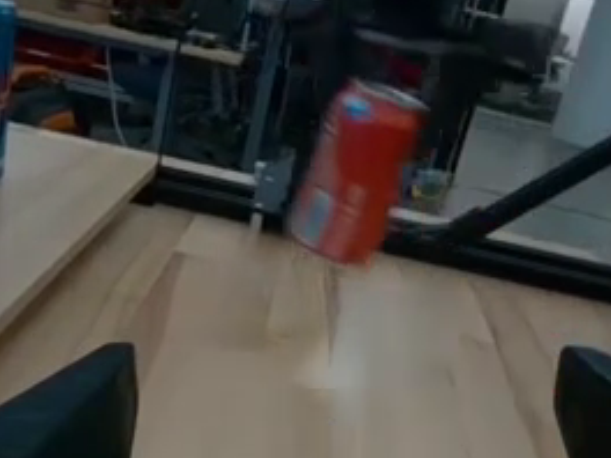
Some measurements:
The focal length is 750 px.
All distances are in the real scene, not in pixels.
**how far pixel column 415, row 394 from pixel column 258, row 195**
12.5 in

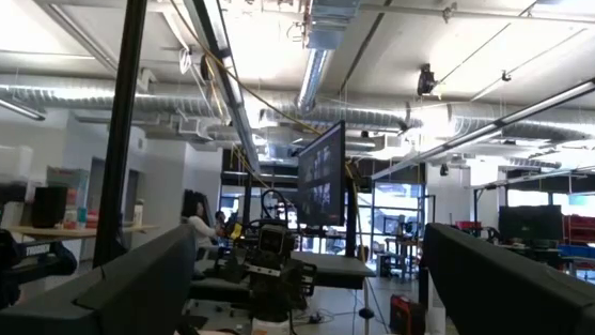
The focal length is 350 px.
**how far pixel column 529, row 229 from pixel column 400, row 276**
69.8 in

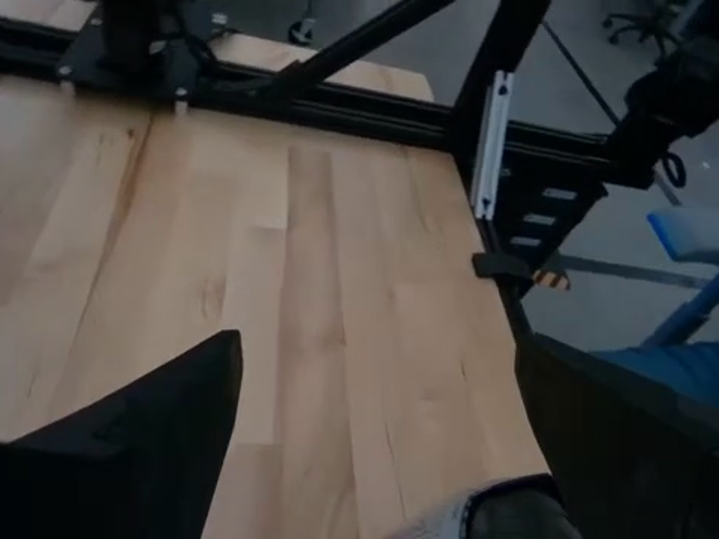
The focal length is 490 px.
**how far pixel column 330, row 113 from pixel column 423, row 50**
93.2 in

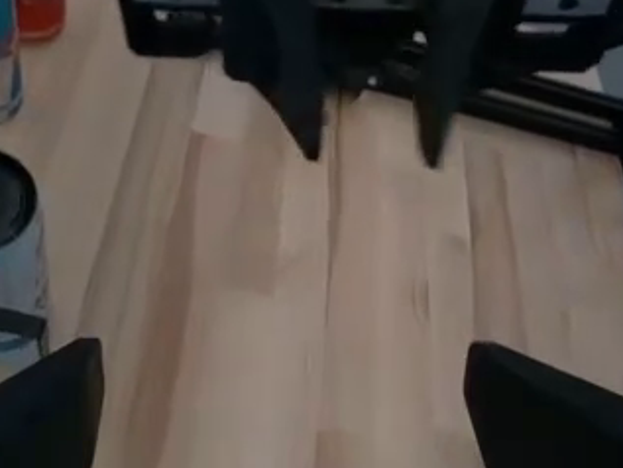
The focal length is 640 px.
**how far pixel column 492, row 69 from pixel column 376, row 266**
12.9 in

